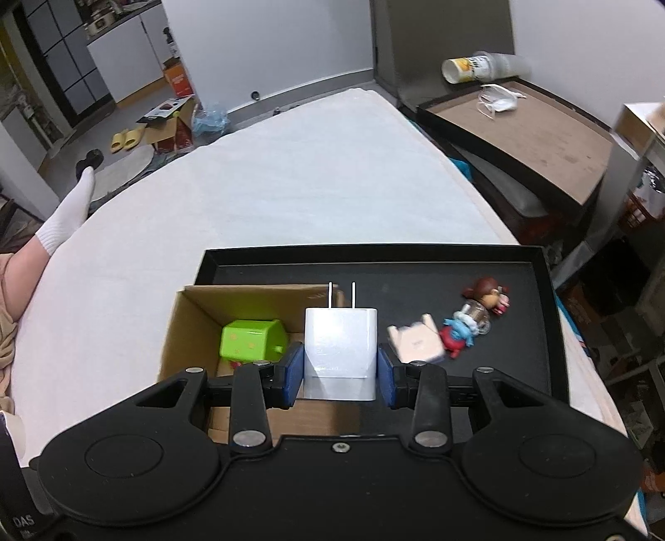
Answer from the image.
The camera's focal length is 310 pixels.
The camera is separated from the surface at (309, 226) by 41 centimetres.
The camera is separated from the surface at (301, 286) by 25 centimetres.
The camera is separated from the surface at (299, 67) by 130 centimetres.
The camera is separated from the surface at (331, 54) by 129 centimetres.
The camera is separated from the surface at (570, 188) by 41 centimetres.
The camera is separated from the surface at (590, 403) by 24 centimetres.
